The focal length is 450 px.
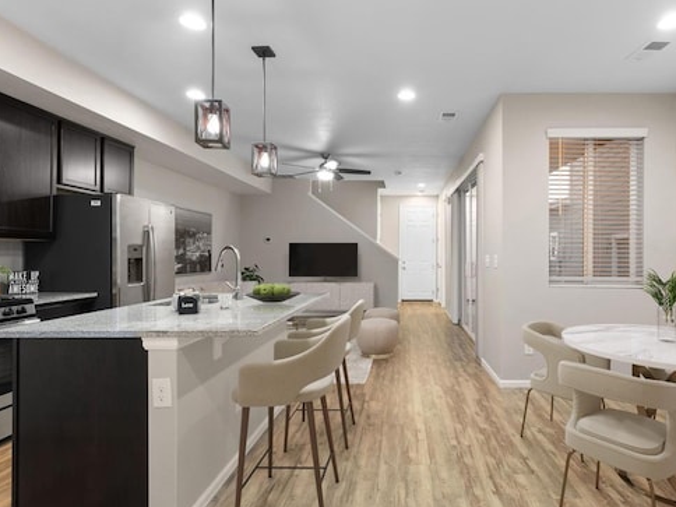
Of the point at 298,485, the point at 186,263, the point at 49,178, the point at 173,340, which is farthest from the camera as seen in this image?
the point at 186,263

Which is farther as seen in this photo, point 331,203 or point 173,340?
point 331,203

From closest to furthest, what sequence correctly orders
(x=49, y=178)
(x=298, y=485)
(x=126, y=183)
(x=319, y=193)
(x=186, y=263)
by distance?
(x=298, y=485), (x=49, y=178), (x=126, y=183), (x=186, y=263), (x=319, y=193)

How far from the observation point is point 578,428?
78.2 inches

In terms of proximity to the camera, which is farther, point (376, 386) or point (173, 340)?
point (376, 386)

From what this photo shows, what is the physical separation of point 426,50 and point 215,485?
3.12 metres

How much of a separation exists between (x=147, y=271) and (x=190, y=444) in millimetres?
2426

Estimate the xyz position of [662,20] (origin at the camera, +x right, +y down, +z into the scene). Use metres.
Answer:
(2.08, -1.50, 2.71)

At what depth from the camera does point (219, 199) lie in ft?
25.6

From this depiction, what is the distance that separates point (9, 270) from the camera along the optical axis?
12.2ft

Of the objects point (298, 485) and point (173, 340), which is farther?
point (298, 485)

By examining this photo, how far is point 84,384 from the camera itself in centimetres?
212

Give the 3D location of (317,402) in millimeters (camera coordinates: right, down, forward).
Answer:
(-166, 1304, 3974)

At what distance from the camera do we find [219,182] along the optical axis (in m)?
7.21

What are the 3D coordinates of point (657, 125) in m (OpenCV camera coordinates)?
(2.99, -1.20, 3.97)

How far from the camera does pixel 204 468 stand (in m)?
2.34

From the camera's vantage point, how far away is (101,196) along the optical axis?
153 inches

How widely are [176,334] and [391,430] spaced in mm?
1921

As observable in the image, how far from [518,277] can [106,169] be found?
4.03 metres

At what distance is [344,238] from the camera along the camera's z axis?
849cm

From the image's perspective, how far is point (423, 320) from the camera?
27.7 ft

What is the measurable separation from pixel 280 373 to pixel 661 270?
380cm

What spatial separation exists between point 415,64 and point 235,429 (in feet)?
9.57
